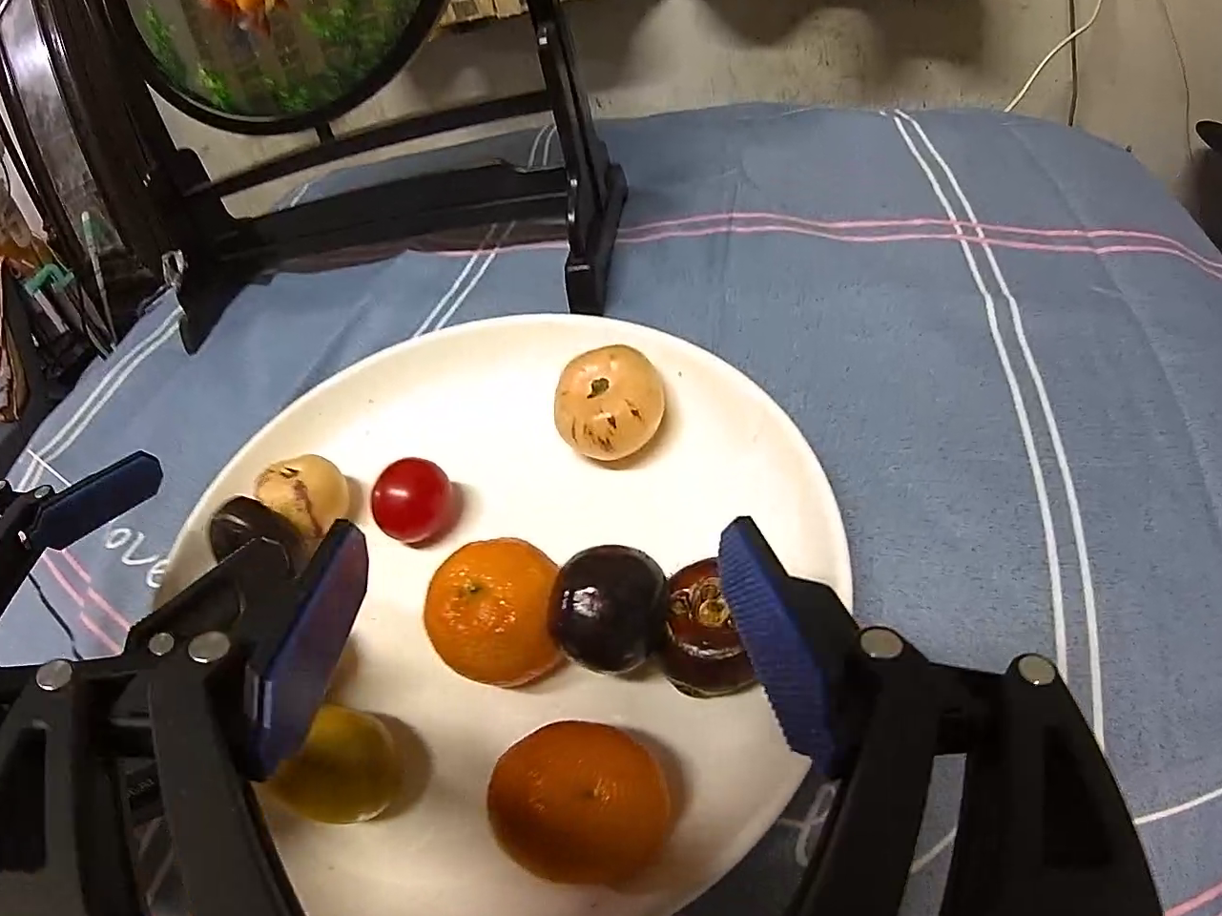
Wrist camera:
- distance camera to the red tomato at (x=413, y=503): 209 mm
- farther from camera (the dark purple plum at (x=610, y=589) vs the white oval plate): The white oval plate
- the tan round fruit at (x=610, y=395) z distance from camera: 213 mm
